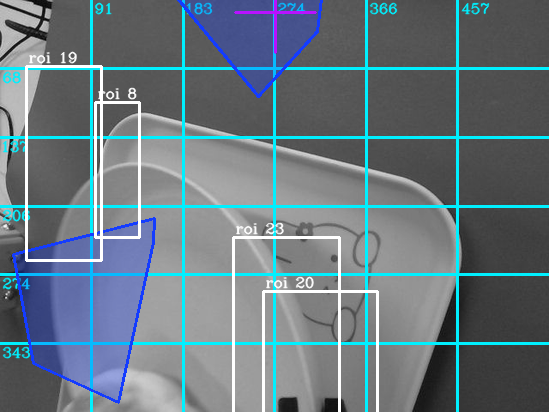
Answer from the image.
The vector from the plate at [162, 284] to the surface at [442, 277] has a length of 14.6 cm.
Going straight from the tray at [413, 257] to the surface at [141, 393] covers 15.2 cm.
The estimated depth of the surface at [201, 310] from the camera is 20.7 cm.
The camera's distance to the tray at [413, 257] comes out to 18.3 cm.
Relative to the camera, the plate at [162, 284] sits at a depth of 22.3 cm.
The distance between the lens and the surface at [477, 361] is 17.2 cm.
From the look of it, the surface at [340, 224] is 19.9 cm from the camera.
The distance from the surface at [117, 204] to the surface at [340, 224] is 12.3 cm.
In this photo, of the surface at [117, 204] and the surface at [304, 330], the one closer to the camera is the surface at [304, 330].
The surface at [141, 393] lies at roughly 20.3 cm from the camera.
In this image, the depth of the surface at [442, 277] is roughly 17.8 cm.
